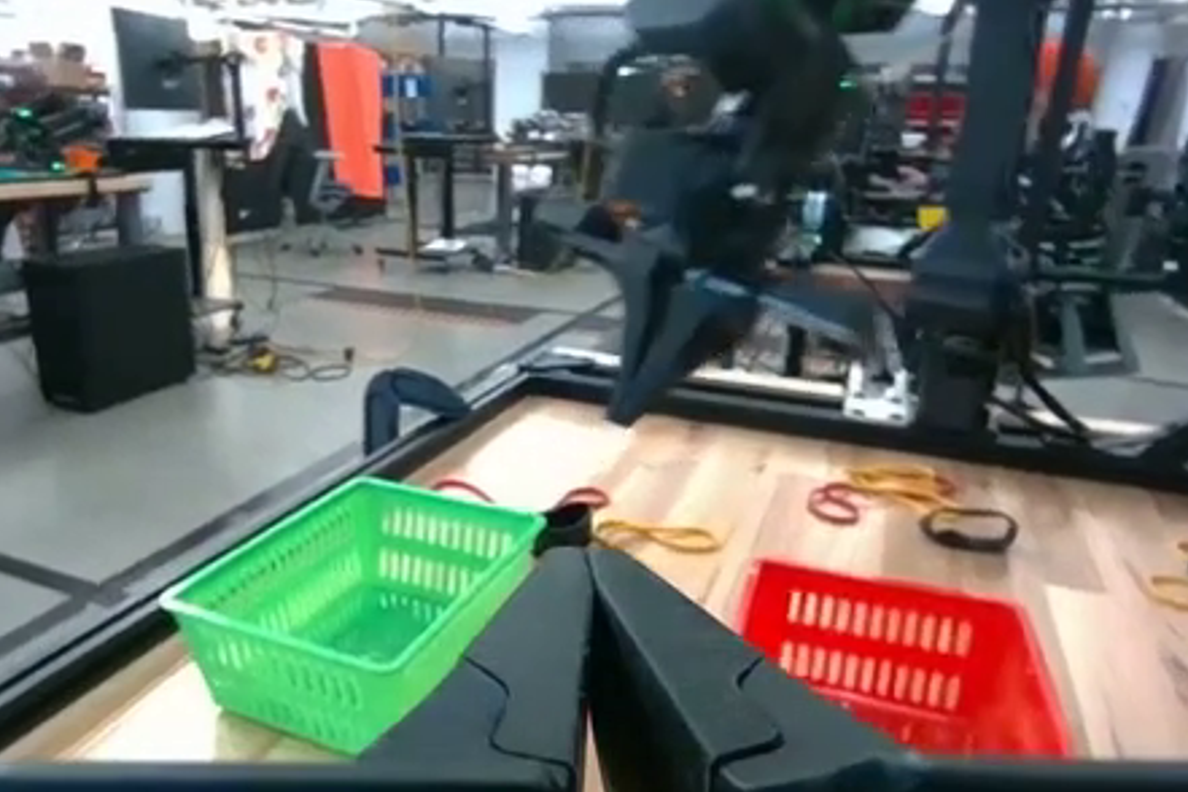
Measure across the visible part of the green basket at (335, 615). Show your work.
Real size ≈ 16.9 cm
Edges: (214, 699), (532, 511)
Apparent size = √((532 - 214)² + (699 - 511)²) = 369 px
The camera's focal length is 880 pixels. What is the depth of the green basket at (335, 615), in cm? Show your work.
Depth = focal length × real size / apparent size = 880 × 16.9 / 369 = 40.3 cm
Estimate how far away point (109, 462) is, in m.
2.939
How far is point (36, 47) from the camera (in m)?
3.958
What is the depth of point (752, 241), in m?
0.403
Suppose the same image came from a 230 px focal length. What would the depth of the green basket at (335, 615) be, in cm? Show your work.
Depth = focal length × real size / apparent size = 230 × 16.9 / 369 = 10.5 cm
